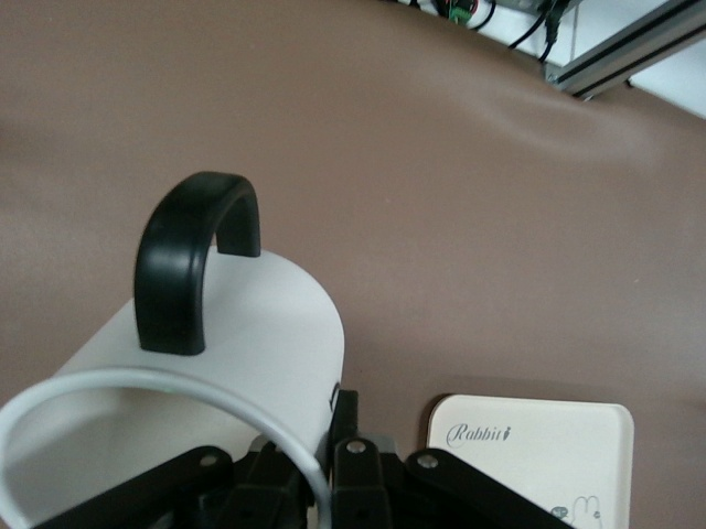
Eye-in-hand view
> Give the pixel coordinates of the tray.
541,452
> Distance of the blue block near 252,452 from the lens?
not visible
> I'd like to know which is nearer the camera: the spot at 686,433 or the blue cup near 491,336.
blue cup not found
> Point to the cup, then give the depth in cm.
243,353, 11.4 centimetres
> The spot at 246,433 and the spot at 494,356: which one is nearer to the camera?
the spot at 246,433
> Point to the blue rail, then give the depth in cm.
blue rail not visible
